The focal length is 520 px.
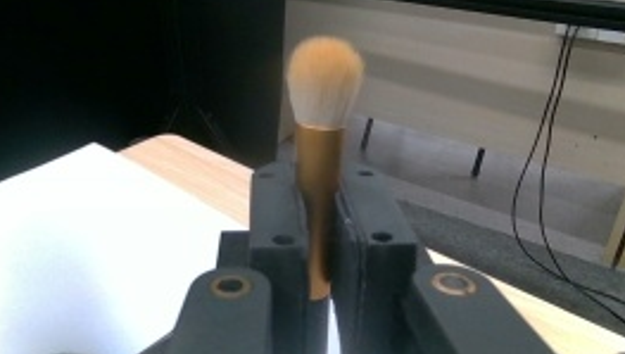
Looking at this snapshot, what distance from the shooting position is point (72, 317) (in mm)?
354

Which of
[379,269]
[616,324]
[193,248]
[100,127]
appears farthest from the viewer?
[100,127]

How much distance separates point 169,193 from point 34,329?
0.184m

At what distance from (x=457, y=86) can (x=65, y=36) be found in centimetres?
106.8

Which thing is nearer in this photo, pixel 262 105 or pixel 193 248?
pixel 193 248

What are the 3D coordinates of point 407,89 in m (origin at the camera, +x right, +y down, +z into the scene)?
(0.281, -0.264, 1.577)

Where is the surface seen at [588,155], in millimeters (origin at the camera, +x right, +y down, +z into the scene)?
(684, -54, 1347)

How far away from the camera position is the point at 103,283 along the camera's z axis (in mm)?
385

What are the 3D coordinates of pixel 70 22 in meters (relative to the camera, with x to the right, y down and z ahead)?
(-0.636, -0.406, 1.297)

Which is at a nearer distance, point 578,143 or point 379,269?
point 379,269

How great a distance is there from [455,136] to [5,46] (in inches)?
48.35

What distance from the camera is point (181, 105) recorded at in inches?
63.85

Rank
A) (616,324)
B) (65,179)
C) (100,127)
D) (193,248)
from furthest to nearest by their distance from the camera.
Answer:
(100,127) > (616,324) > (65,179) > (193,248)

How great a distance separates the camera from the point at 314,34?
1.692 m

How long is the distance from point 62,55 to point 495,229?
51.71 inches

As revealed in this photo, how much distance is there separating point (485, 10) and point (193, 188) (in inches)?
27.02

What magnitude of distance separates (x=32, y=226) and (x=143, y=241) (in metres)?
0.111

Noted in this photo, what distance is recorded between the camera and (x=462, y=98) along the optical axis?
1.485m

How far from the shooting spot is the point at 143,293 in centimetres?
37.6

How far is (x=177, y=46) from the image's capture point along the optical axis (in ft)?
5.023

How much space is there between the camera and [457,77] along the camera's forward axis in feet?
4.797

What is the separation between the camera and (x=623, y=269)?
1.440 m

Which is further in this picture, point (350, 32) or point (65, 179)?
point (350, 32)
